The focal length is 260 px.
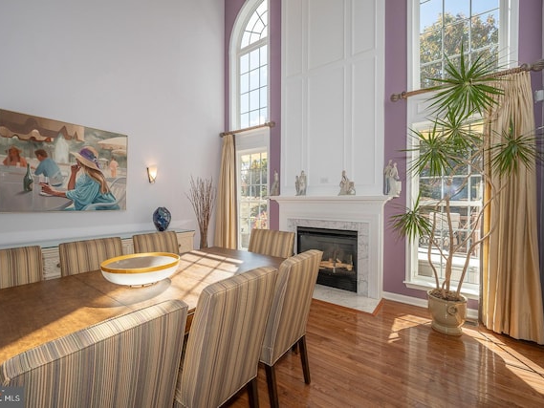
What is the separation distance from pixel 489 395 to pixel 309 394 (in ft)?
3.86

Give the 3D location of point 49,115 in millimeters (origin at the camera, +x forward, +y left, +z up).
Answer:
(2850, 2555, 1019)

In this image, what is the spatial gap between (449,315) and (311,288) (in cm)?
168

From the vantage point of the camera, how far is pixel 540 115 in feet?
8.19

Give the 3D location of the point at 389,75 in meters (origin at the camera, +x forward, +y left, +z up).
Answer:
(3.26, -1.47, 1.61)

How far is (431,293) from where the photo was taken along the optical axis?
8.60ft

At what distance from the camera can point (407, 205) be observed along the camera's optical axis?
3188 mm

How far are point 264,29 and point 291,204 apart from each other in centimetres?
327

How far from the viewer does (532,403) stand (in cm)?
165

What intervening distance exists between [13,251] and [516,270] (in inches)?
158

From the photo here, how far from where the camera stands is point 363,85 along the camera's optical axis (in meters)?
3.39

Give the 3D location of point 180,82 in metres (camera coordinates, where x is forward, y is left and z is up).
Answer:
(4.19, 1.53, 2.01)

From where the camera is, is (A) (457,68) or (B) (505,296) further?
(A) (457,68)

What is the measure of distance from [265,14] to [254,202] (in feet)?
11.1

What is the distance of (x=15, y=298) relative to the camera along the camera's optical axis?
4.38 feet

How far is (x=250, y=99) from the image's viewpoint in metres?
4.76

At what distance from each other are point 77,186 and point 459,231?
4.57m

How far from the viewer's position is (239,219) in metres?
4.83

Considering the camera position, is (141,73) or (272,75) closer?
(141,73)

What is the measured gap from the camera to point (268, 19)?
435cm

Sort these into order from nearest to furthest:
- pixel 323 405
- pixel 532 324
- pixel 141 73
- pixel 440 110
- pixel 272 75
pixel 323 405
pixel 532 324
pixel 440 110
pixel 141 73
pixel 272 75

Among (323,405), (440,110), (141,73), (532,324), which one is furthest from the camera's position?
(141,73)

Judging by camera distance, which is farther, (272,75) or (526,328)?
(272,75)
